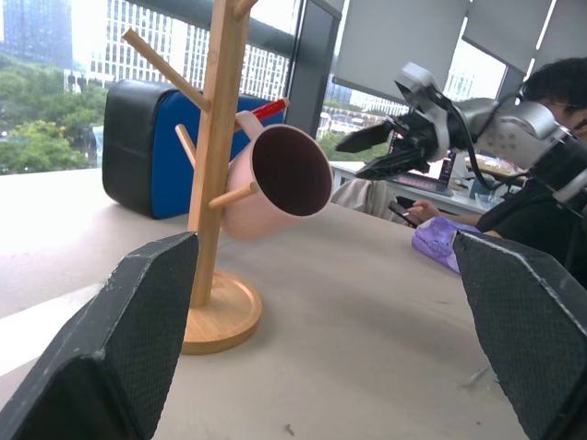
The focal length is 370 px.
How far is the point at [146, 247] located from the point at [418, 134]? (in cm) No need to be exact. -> 40
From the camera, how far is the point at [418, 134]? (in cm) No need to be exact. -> 42
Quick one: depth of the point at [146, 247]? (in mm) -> 81
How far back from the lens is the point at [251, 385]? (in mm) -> 250
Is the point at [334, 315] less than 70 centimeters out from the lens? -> Yes
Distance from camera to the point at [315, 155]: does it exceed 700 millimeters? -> No
